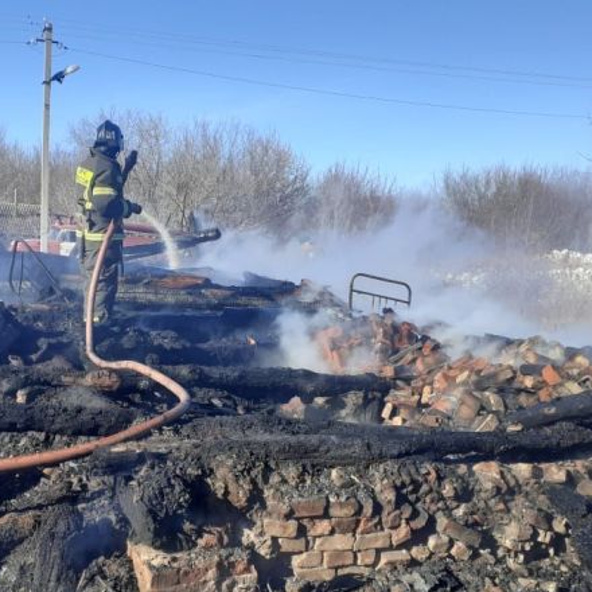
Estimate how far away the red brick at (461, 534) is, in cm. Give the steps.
Opposite edges: (436, 522), (480, 543)
Actual size ~ 29.4 cm
Size in pixels = sqrt((480 - 436)**2 + (543 - 522)**2) = 49 px
Focal length ~ 680 px
Depth = focal length * actual size / size in pixels = 680 * 29.4 / 49 = 408.0 cm
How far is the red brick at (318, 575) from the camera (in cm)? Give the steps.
Opposite edges: (295, 574), (335, 574)
Actual size ~ 23.1 cm
Size in pixels = 335 - 295 = 40 px
Depth = focal length * actual size / size in pixels = 680 * 23.1 / 40 = 392.7 cm
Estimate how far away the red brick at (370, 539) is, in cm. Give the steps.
Opposite edges: (354, 542), (390, 539)
Actual size ~ 21.1 cm
Size in pixels = sqrt((390 - 354)**2 + (542 - 539)**2) = 36 px
Depth = focal length * actual size / size in pixels = 680 * 21.1 / 36 = 398.6 cm
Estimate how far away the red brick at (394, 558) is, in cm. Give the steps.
Opposite edges: (379, 560), (411, 557)
Actual size ~ 19.5 cm
Size in pixels = sqrt((411 - 379)**2 + (560 - 557)**2) = 32 px
Depth = focal length * actual size / size in pixels = 680 * 19.5 / 32 = 414.4 cm
